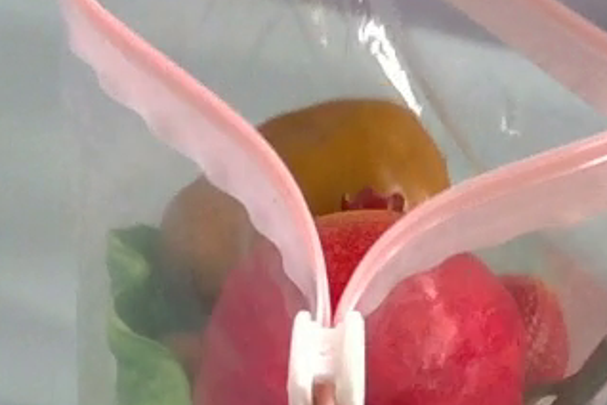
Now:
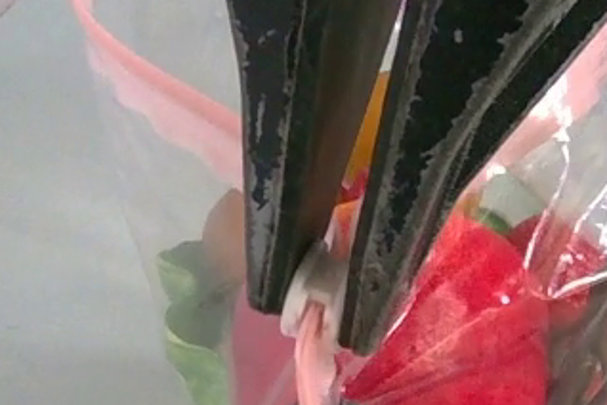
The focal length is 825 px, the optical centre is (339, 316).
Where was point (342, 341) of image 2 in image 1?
moved
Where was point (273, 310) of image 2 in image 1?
moved
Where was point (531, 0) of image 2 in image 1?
moved
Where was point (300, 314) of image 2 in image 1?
moved
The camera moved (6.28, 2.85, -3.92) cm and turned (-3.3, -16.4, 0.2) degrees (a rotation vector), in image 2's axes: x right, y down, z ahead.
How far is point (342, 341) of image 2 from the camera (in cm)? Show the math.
Same point in image 1: it moved, so can't triangulate
Depth by eye ≈ 12.1 cm
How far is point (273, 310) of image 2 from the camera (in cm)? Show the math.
Same point in image 1: it moved, so can't triangulate
Depth by eye ≈ 12.4 cm
